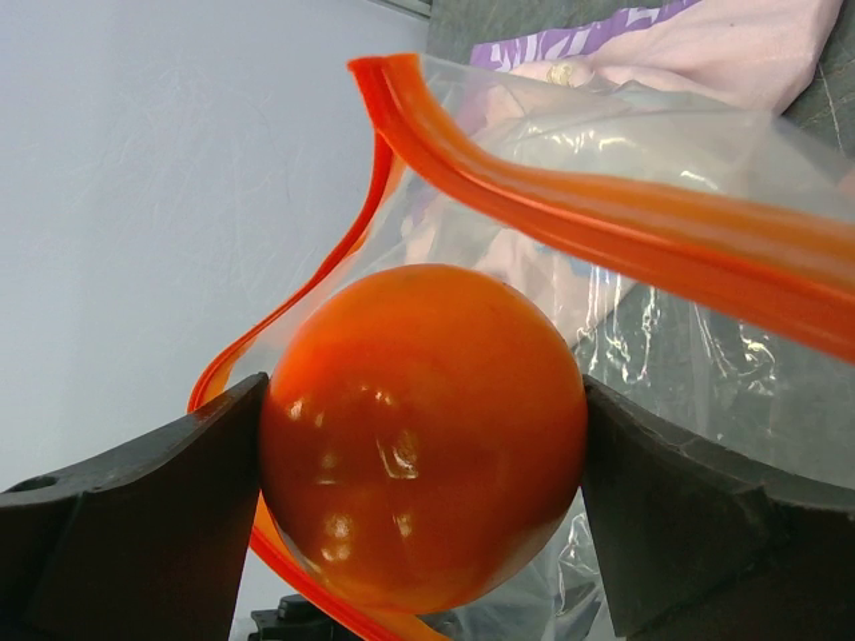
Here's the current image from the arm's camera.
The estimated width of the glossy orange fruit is 7 cm.
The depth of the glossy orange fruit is 10 cm.
